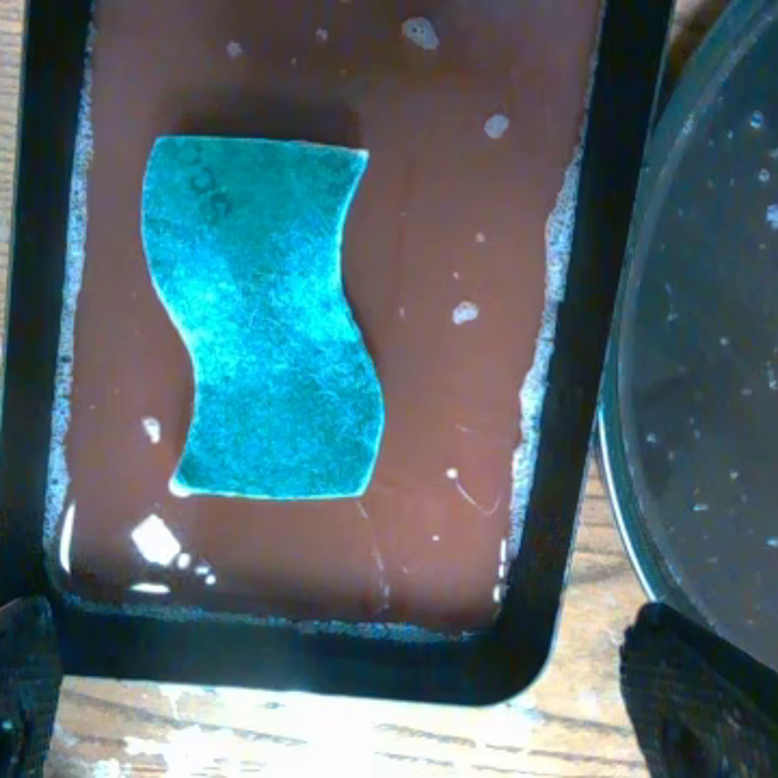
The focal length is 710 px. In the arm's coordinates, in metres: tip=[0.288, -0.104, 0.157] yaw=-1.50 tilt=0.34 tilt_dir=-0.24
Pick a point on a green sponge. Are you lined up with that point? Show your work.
Green sponge: at (247, 197)
Spot straight below the gripper: (294, 435)
Offset right in the picture: about -0.015 m
Offset up in the picture: about 0.076 m
Picture right, in the arm's axes = (cos(yaw), sin(yaw)) = (cos(-1.50), sin(-1.50)) = (0.071, -0.997)
Picture up, in the arm's axes = (-sin(yaw), cos(yaw)) = (0.997, 0.071)
Move = offset right * picture right + offset up * picture up = -0.015 * (0.071, -0.997) + 0.076 * (0.997, 0.071) = (0.075, 0.020) m
Target = tip + move = (0.288, -0.104) + (0.075, 0.020) = (0.363, -0.084) m
Length of the move = sqrt(0.075^2 + 0.020^2) = 0.078 m
Lined up (within 0.02 m)? 0.078 >= 0.02, so no
